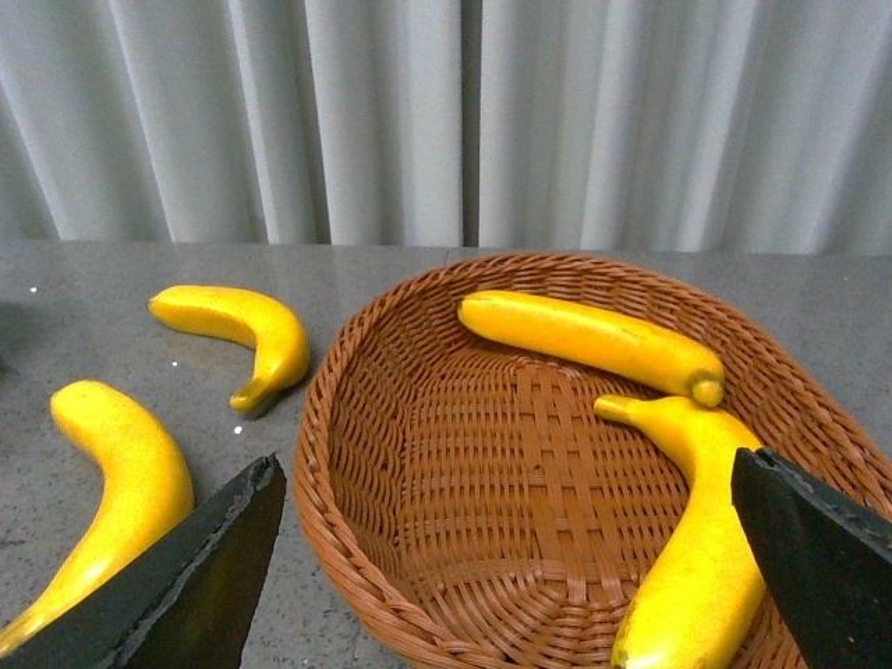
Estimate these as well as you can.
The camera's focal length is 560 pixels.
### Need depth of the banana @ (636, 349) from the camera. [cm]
35.5 centimeters.

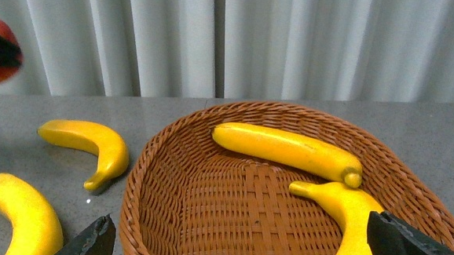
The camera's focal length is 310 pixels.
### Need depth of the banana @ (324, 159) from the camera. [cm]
34.6 centimeters.

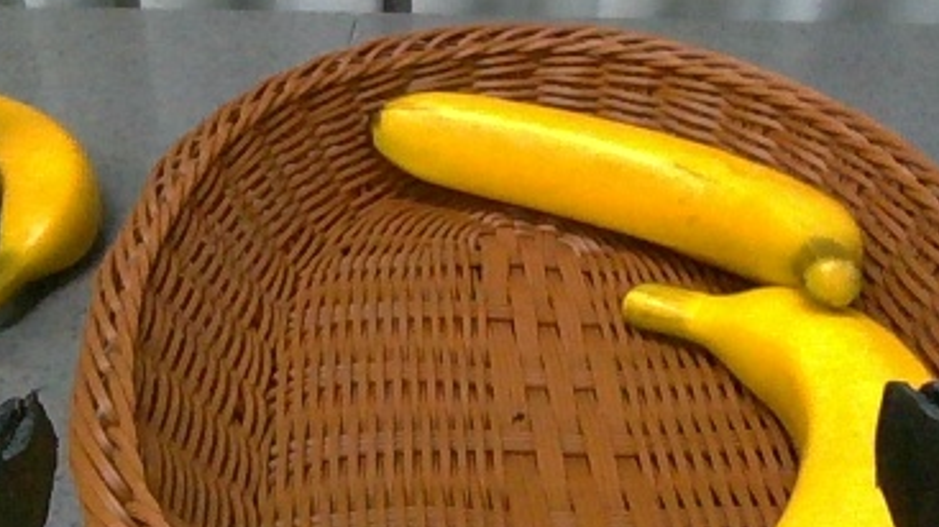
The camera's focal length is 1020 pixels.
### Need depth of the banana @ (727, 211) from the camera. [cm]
34.8 centimeters.

